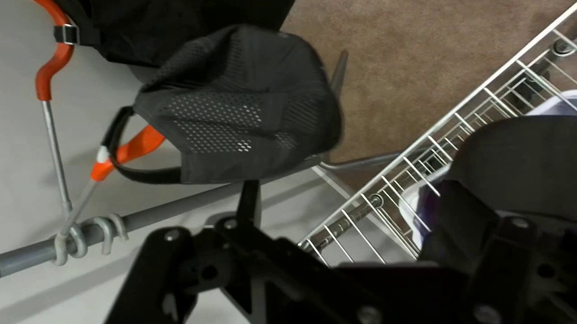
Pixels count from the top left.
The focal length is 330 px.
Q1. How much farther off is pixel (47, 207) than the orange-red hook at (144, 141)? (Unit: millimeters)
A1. 320 millimeters

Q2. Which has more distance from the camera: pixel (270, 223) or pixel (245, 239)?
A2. Pixel (270, 223)

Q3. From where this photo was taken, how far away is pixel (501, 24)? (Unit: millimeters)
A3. 1092 millimeters

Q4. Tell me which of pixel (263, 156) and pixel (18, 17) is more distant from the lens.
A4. Pixel (18, 17)

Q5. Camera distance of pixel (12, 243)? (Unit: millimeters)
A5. 556 millimeters

